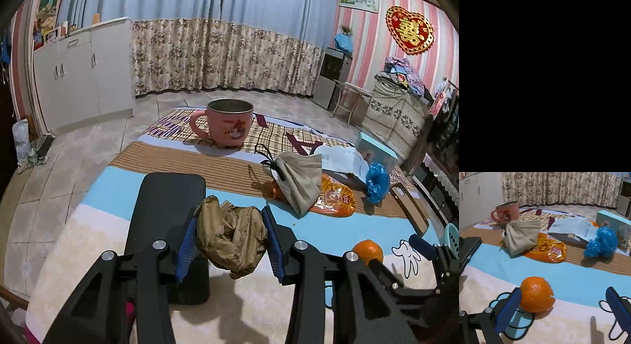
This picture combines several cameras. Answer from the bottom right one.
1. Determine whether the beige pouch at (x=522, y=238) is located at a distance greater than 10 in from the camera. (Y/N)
N
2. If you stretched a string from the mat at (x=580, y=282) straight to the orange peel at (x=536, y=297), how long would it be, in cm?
The distance of the mat at (x=580, y=282) from the orange peel at (x=536, y=297) is about 8.7 cm.
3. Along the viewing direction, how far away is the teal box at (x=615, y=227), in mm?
The camera sees the teal box at (x=615, y=227) at a depth of 229 mm.
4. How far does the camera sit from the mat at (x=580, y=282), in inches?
In camera coordinates, the mat at (x=580, y=282) has a depth of 6.6 in.
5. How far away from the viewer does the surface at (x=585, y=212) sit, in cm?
The camera is separated from the surface at (x=585, y=212) by 186.9 cm.
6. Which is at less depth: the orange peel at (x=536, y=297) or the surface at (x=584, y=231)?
Out of the orange peel at (x=536, y=297) and the surface at (x=584, y=231), closest to the camera is the orange peel at (x=536, y=297).
